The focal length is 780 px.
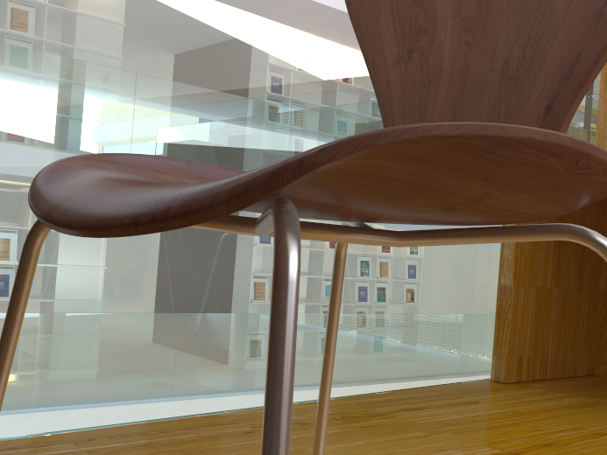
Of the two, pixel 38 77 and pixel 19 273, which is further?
pixel 38 77

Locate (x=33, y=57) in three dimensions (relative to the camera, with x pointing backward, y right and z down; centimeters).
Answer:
(-122, -41, -26)

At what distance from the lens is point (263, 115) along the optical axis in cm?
153

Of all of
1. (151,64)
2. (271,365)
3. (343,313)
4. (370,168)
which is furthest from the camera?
(343,313)

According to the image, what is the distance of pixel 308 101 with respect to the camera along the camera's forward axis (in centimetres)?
161

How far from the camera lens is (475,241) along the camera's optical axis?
549 millimetres

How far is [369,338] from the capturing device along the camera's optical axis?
1767mm

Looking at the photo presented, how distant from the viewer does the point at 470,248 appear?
6.65 ft

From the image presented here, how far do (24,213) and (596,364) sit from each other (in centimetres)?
179

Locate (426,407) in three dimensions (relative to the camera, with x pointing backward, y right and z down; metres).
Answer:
(-1.67, 0.27, 0.39)

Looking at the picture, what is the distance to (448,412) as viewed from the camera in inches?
64.3

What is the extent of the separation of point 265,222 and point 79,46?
96 centimetres

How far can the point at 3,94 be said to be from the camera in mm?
1190

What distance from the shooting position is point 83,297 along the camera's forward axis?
1287mm

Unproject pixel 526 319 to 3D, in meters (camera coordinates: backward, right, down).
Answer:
(-2.11, 0.62, 0.26)

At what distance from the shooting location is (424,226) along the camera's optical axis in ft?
6.20

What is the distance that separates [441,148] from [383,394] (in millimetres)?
1504

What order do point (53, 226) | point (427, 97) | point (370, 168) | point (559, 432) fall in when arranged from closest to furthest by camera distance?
1. point (370, 168)
2. point (53, 226)
3. point (427, 97)
4. point (559, 432)

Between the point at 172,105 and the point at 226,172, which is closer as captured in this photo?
the point at 226,172

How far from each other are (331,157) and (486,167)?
0.31 ft

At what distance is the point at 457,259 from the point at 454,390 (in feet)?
1.10

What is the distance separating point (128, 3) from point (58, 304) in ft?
1.67

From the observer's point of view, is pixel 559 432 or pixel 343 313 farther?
pixel 343 313
